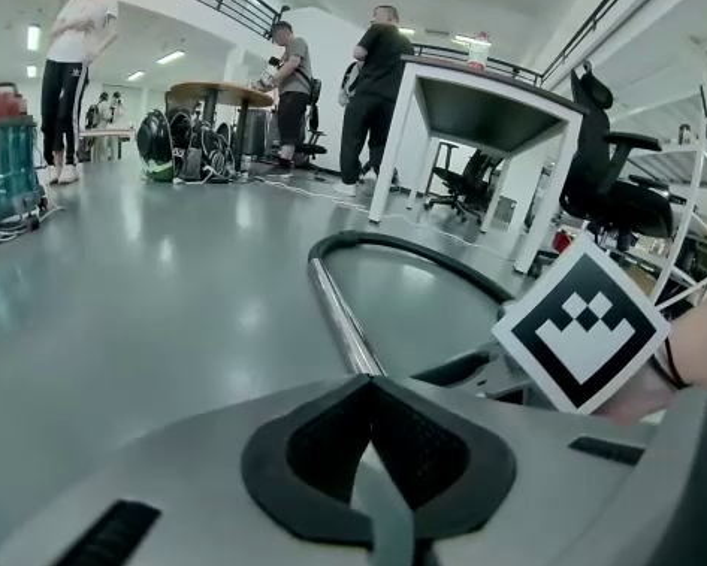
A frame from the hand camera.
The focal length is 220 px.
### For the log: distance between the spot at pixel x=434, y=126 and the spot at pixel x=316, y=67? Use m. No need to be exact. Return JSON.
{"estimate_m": 3.5}

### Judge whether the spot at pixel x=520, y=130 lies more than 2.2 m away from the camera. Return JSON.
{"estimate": false}

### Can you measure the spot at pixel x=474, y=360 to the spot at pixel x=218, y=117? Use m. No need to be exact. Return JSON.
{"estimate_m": 5.3}

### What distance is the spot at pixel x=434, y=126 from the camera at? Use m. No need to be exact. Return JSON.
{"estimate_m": 1.5}

